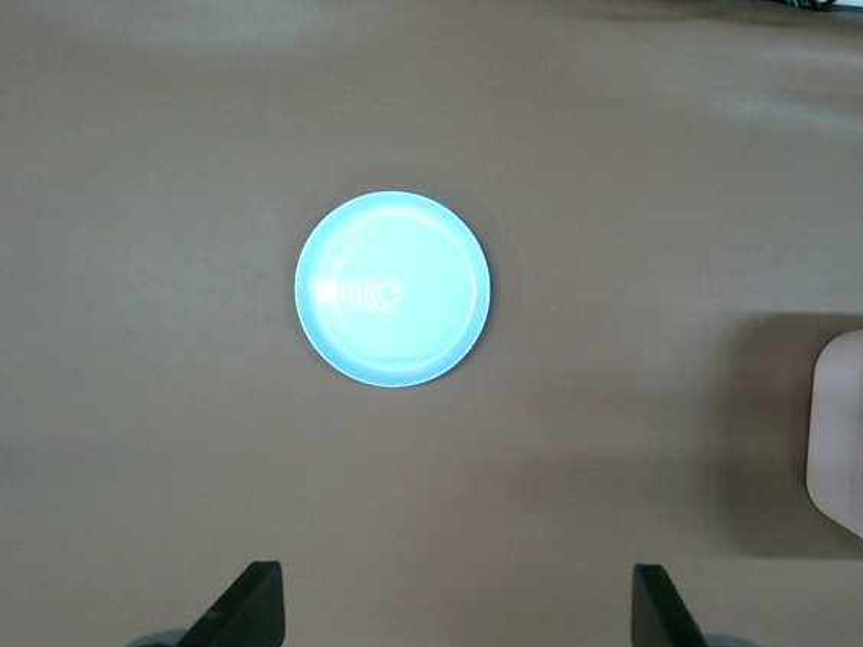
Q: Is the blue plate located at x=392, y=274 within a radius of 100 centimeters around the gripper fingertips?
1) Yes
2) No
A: 1) Yes
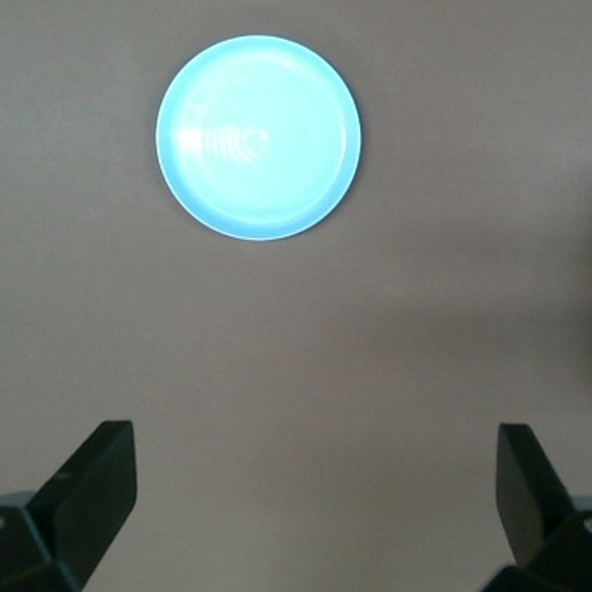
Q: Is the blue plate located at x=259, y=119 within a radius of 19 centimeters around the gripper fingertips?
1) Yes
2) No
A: 2) No
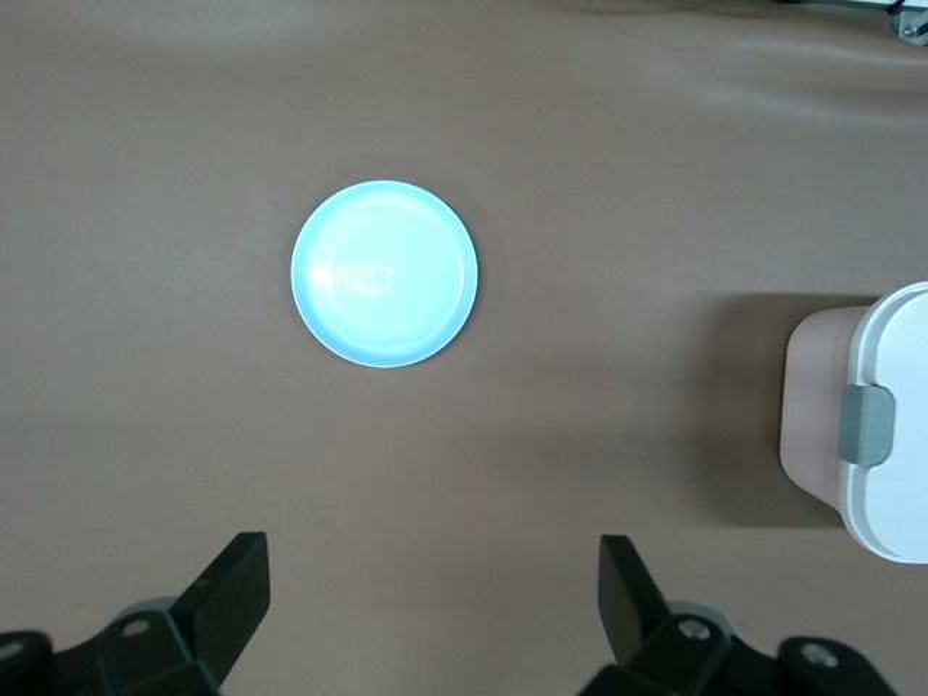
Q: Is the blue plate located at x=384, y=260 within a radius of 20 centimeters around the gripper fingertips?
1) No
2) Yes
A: 1) No
